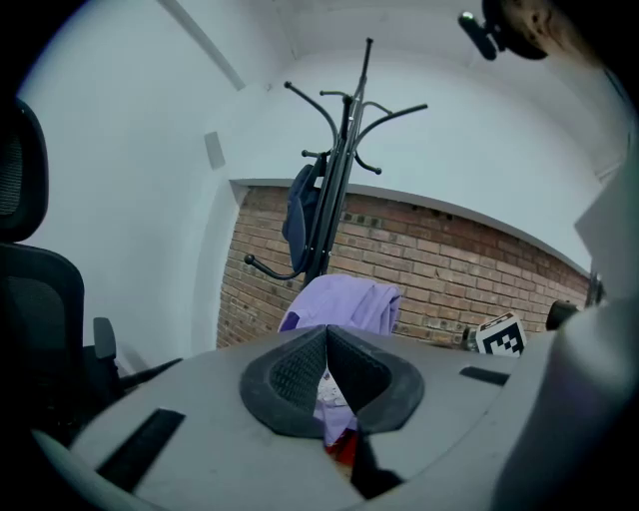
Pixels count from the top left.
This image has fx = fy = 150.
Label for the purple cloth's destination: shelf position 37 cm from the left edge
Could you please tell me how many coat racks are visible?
One coat rack
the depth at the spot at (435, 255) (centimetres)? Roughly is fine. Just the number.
60
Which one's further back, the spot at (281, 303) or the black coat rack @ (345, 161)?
spot at (281, 303)
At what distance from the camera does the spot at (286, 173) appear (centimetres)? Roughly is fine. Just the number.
68
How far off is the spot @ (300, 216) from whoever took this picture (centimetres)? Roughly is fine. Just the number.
29
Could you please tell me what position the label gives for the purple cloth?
The label gives a shelf position of 37 cm from the left edge.
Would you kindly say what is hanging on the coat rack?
A dark blue item that looks like a bag or cap is hanging on the coat rack.
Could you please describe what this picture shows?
A fisheye view from a gripper shows an indoor room with white walls, a brick section, a black coat rack, a purple cloth and a black office chair.
